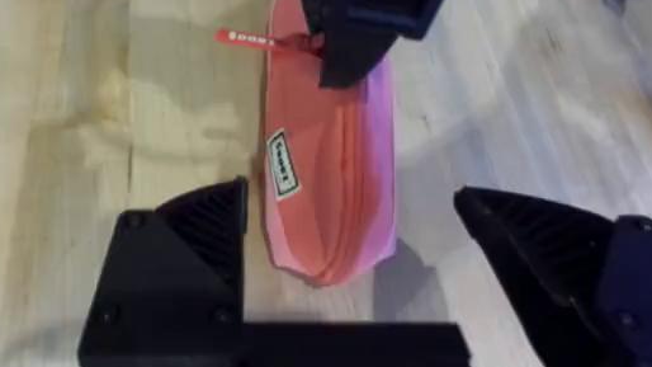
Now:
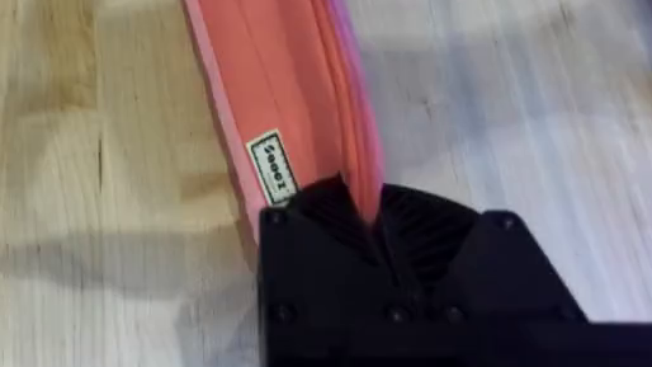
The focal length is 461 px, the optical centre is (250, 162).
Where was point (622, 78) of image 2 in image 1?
[613, 96]
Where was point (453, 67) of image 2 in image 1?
[449, 88]
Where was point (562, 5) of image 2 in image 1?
[549, 33]
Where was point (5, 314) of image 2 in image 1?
[41, 298]
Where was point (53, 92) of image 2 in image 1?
[92, 110]
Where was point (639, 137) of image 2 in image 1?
[635, 150]
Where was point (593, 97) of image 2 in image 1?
[585, 113]
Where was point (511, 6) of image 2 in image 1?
[502, 36]
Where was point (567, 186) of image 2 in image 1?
[566, 193]
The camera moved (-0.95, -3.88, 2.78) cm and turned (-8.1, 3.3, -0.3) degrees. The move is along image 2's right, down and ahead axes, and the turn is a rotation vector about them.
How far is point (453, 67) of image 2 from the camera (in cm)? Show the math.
In image 1: (449, 88)
Lens distortion: small
Without the rotation = (449, 88) rotated by (8.1, -3.3, 0.3) degrees = (425, 23)
Shift in y = 23 - 67 = -44 px
Pixels from centre = 23 - 162 = -139 px
Depth = (focal length * move down - pixels from centre * move ahead) / shift = (461 * (-3.88) - (-139) * 2.78) / (-44) = (-1788.68 - (-386.42)) / (-44) = -1402.26 / (-44) = 31.9 cm
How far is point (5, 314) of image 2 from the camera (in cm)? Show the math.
In image 1: (41, 298)
Lens distortion: small
Without the rotation = (41, 298) rotated by (8.1, -3.3, 0.3) degrees = (15, 231)
Shift in y = 231 - 314 = -83 px
Pixels from centre = 231 - 162 = 69 px
Depth = (focal length * move down - pixels from centre * move ahead) / shift = (461 * (-3.88) - 69 * 2.78) / (-83) = (-1788.68 - 191.82) / (-83) = -1980.5 / (-83) = 23.9 cm
